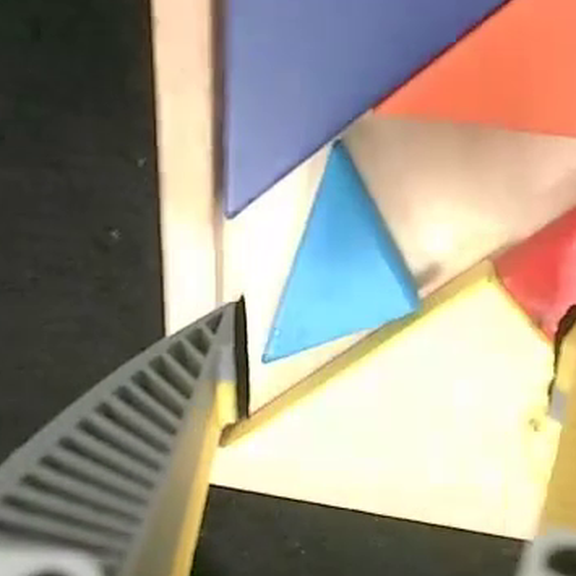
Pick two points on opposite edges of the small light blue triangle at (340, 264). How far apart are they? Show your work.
True size ≈ 2.4 cm
Endpoints: (297, 250), (417, 290)
Size in the image = √((417 − 297)² + (290 − 250)²) = 126 px
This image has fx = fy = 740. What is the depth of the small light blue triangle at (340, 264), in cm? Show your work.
Depth = focal length × true size / size in the image = 740 × 2.4 / 126 = 14.1 cm
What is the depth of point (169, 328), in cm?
15.4
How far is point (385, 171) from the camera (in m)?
0.134
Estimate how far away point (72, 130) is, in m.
0.146
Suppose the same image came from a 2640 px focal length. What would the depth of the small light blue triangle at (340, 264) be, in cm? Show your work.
Depth = focal length × true size / size in the image = 2640 × 2.4 / 126 = 50.3 cm
